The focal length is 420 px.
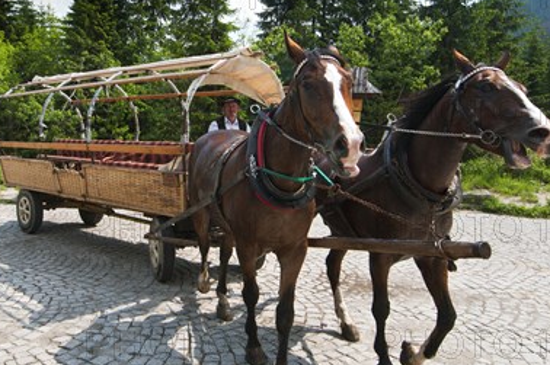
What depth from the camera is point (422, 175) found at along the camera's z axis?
10.6ft

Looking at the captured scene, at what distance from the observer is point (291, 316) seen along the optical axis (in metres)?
3.23

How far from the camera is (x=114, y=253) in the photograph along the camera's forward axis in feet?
21.9

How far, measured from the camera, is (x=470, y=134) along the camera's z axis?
2.92m

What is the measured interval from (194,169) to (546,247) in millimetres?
6607

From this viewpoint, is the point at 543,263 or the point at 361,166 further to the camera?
the point at 543,263

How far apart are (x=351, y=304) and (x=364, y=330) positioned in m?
0.66

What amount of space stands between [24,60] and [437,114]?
26754 millimetres

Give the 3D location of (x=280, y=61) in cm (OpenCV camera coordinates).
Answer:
(19, -593, 2018)

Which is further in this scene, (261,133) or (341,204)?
(341,204)

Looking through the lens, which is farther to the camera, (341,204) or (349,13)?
(349,13)

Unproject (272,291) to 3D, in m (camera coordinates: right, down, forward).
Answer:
(-0.06, 1.36, 5.40)

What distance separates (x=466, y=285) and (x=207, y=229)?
3.56 metres

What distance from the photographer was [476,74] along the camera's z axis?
292 cm

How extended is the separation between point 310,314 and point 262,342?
821mm

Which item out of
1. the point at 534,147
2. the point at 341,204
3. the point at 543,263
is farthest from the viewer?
the point at 543,263

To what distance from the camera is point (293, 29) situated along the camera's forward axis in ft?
67.9

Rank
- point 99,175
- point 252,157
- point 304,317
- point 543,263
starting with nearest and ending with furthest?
1. point 252,157
2. point 304,317
3. point 99,175
4. point 543,263

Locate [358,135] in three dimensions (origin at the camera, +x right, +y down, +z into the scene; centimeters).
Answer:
(45, -26, 237)

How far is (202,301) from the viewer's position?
16.3 feet

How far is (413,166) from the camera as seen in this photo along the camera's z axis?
129 inches

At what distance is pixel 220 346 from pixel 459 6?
2459 cm

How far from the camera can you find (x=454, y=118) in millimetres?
3043
